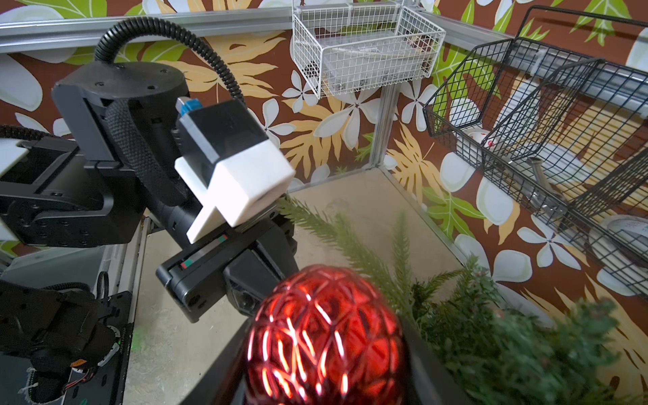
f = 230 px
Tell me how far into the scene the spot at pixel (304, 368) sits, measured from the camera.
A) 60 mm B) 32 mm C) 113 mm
A
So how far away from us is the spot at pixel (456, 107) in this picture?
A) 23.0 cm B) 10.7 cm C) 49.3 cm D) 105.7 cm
C
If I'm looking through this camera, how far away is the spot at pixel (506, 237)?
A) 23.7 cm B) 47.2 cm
B
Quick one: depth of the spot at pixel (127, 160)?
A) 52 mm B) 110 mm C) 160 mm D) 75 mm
C
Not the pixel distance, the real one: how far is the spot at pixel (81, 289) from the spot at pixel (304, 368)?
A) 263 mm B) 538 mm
B
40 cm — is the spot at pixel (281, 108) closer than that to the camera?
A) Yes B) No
B
